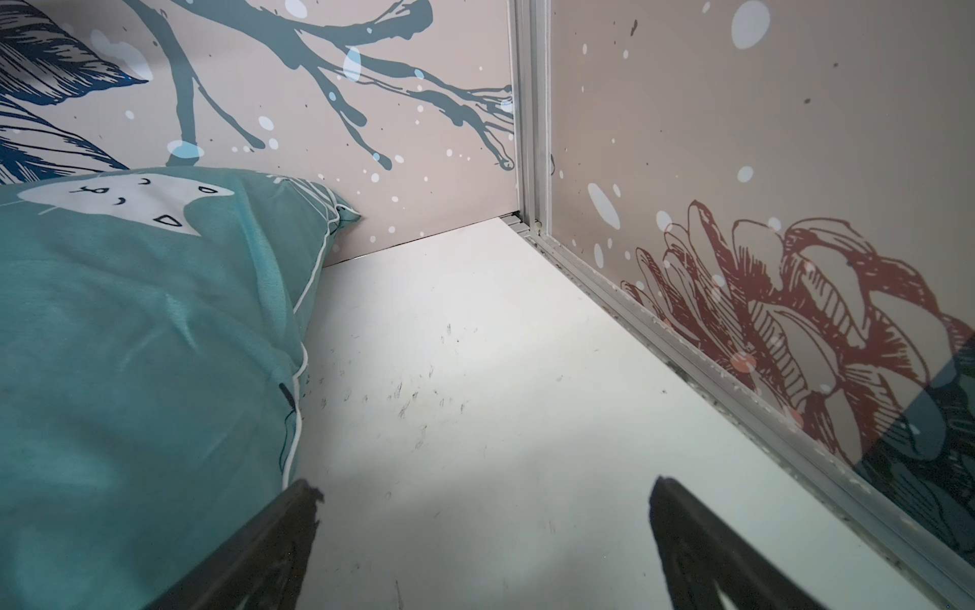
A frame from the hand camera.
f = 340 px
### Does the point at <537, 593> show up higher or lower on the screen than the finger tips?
lower

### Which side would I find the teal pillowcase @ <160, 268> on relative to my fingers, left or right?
left

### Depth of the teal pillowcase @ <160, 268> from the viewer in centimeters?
16.5

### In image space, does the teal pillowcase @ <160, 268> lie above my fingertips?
yes

